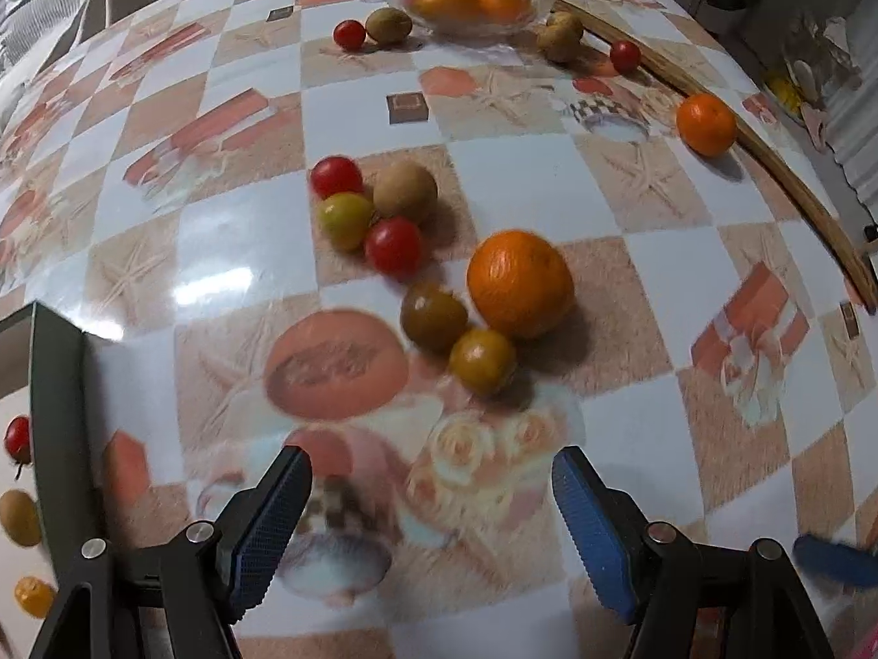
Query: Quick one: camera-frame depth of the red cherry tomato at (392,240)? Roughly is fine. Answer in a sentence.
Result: The red cherry tomato at (392,240) is at a depth of 5 inches.
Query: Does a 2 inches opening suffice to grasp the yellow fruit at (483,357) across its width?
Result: yep
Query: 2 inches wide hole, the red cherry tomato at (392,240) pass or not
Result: yep
